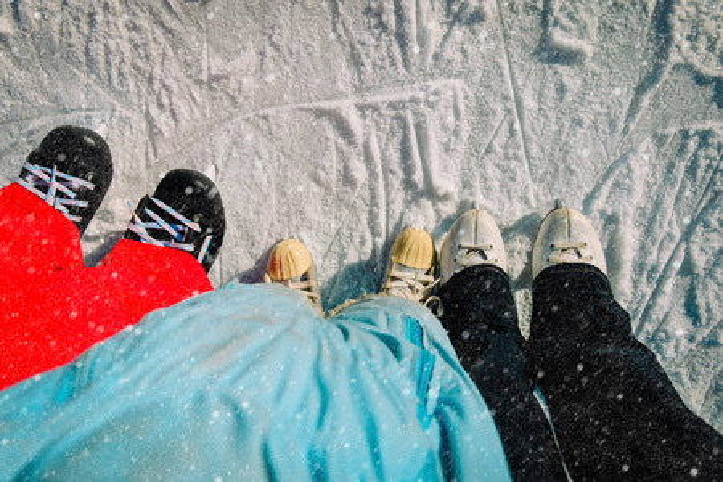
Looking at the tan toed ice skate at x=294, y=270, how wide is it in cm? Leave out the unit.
7.0
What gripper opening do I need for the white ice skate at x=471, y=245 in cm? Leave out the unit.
9.7
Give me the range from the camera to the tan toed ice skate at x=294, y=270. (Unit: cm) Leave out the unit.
69.0
